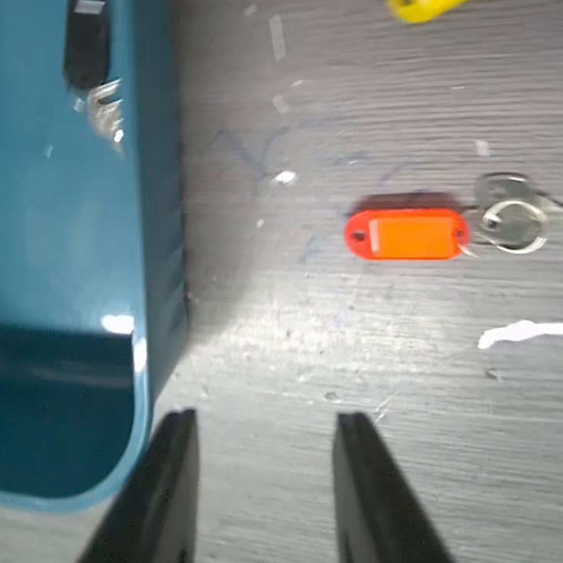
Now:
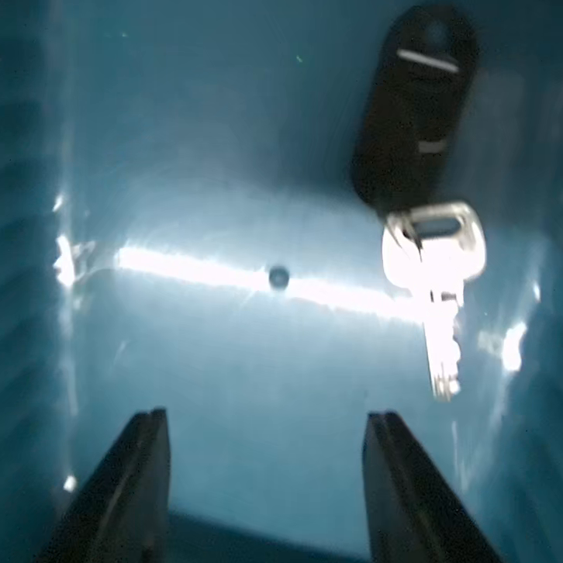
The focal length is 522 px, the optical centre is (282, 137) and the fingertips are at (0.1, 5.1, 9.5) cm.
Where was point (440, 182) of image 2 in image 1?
[109, 69]
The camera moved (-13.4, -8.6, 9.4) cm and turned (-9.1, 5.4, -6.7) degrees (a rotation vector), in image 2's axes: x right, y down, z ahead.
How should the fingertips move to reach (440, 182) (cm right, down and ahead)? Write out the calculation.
Same point in image 1: (109, 69)
Lens distortion: small
With the camera's turn undone = (109, 69) rotated by (9.1, -5.4, 6.7) degrees = (60, -47)
Disparity in x = 60 - 440 = -380 px
Pixels from centre = 60 - 282 = -222 px
Depth = (focal length * move right - pixels from centre * move ahead) / disparity = (522 * (-13.4) - (-222) * 9.4) / (-380) = (-6994.8 - (-2086.8)) / (-380) = -4908 / (-380) = 12.9 cm
Right of the camera = (x - centre x) * depth / focal length = (440 - 282) * 12.9 / 522 = 3.9 cm
Down from the camera = (y - centre y) * depth / focal length = (182 - 137) * 12.9 / 522 = 1.1 cm
Offset = (right, down, depth) - fingertips = (3.9, 1.1, 12.9) - (0.1, 5.1, 9.5) = (3.8, -4.0, 3.4) cm
Between the fingers? no
